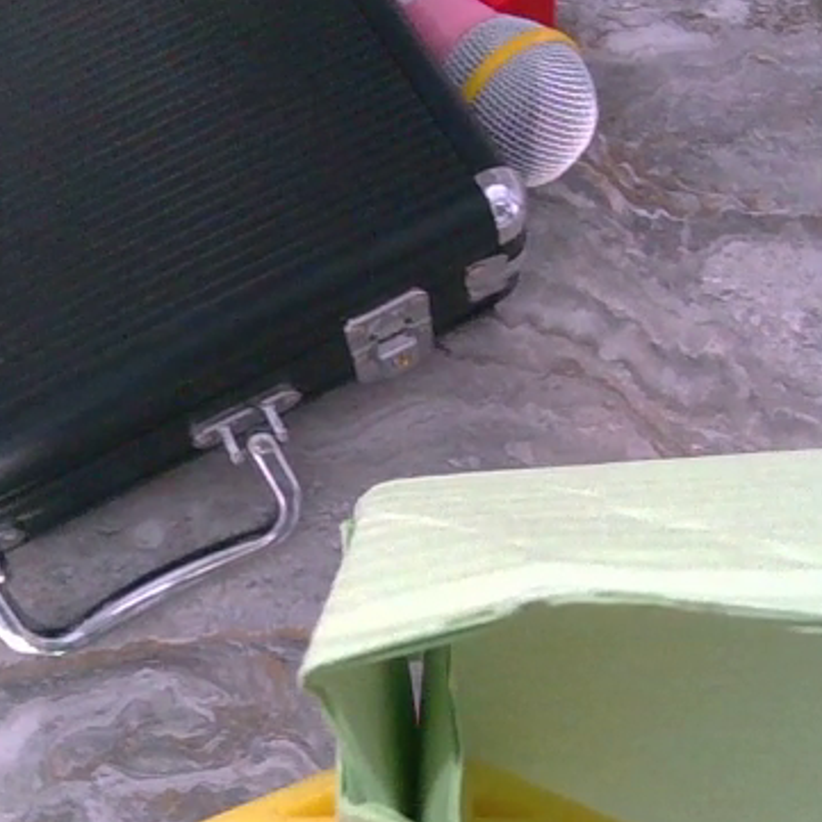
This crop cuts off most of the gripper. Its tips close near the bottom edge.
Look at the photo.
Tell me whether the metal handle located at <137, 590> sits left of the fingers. yes
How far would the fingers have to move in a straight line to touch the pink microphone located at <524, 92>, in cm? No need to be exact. 25
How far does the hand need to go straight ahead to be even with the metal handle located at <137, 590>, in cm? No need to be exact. 17
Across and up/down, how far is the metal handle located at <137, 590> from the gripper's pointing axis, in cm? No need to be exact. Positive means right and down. [-8, 8]
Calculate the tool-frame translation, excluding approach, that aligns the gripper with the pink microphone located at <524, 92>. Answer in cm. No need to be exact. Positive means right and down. [4, -6]
